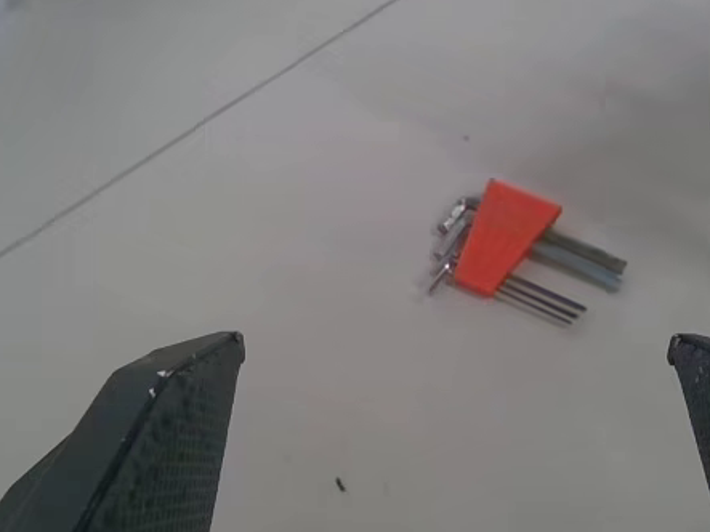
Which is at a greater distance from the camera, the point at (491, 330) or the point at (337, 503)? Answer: the point at (491, 330)
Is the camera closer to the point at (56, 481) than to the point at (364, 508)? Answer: yep
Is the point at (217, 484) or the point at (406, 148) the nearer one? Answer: the point at (217, 484)
